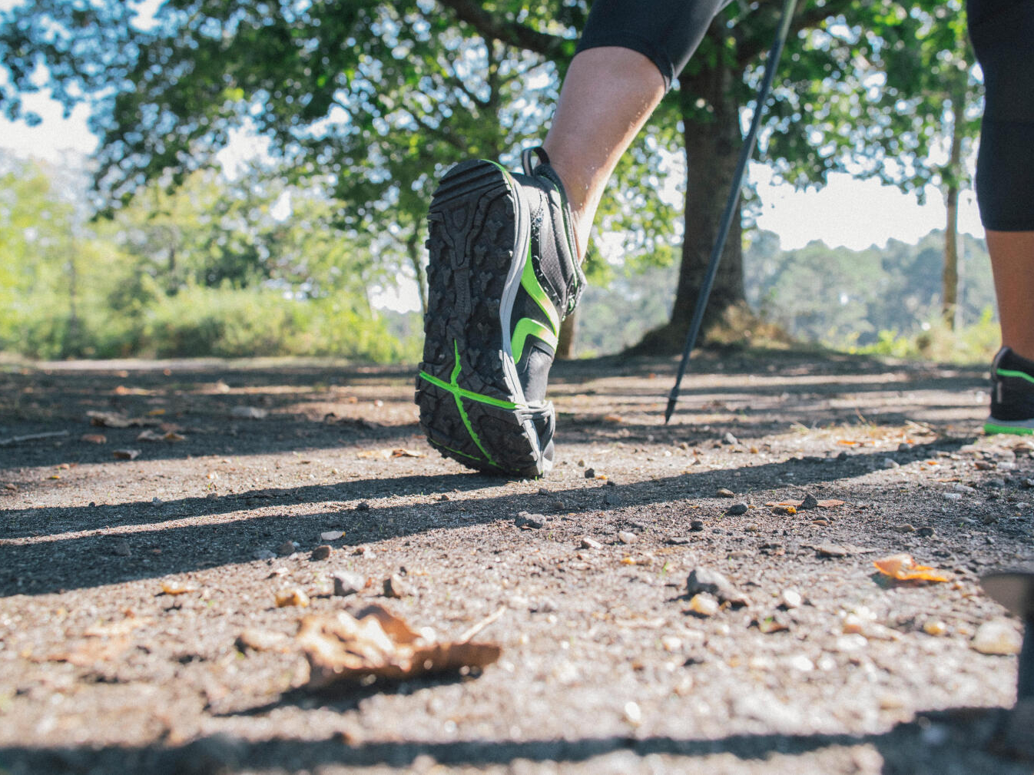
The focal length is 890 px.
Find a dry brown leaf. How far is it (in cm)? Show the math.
Location: (381, 650)
Endpoints: (295, 641), (500, 655)
Size in pixels = sqrt((500 - 295)^2 + (655 - 641)^2) = 205 px
True size: about 9.2 cm
Distance = focal length * true size / size in pixels = 890 * 9.2 / 205 = 39.9 cm
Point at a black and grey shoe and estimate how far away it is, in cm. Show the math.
Location: (495, 315)
Endpoints: (485, 469), (523, 151)
Size in pixels = sqrt((523 - 485)^2 + (469 - 151)^2) = 320 px
True size: about 25.6 cm
Distance = focal length * true size / size in pixels = 890 * 25.6 / 320 = 71.2 cm
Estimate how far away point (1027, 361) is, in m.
0.915
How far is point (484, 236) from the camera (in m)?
0.696
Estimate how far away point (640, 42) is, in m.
0.742
